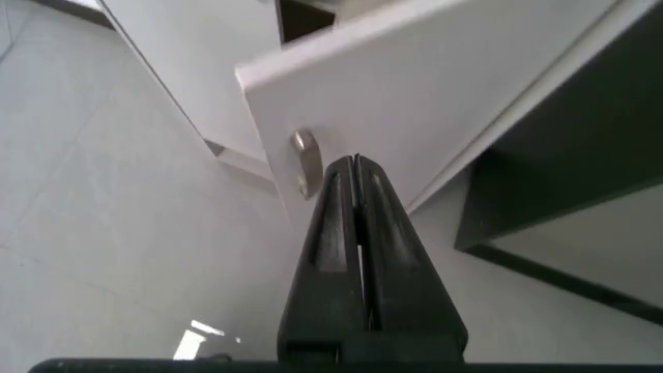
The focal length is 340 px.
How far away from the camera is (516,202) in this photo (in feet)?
2.210

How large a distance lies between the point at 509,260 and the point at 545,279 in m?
0.131

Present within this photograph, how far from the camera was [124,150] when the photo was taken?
1.037 metres

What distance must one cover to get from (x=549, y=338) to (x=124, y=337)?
3.739 feet

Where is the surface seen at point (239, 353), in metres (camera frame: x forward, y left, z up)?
(0.887, 0.234, -0.443)

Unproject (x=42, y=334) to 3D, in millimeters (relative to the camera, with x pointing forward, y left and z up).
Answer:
(897, 756, -396)

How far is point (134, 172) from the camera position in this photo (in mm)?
1018

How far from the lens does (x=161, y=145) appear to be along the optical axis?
1044mm

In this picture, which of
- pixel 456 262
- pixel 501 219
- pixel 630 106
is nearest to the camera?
pixel 630 106

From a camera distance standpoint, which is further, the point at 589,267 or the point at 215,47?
the point at 589,267

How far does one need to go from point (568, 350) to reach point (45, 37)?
186.5 cm

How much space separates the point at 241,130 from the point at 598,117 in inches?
25.34

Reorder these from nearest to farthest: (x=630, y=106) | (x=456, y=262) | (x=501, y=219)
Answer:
(x=630, y=106) → (x=501, y=219) → (x=456, y=262)

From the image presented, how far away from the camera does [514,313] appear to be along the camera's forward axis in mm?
934

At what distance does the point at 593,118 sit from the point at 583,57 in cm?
31.6

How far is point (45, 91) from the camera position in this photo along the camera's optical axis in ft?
3.568

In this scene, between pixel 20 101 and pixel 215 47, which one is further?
pixel 20 101

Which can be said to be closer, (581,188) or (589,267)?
(581,188)

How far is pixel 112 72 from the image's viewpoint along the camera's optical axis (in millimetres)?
1108

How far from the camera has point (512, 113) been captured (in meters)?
0.382

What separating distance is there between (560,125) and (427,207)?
44.9 cm

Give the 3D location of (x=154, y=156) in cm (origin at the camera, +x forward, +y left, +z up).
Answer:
(103.3, 52.9, 8.3)

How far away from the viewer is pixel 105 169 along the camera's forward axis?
1019 mm
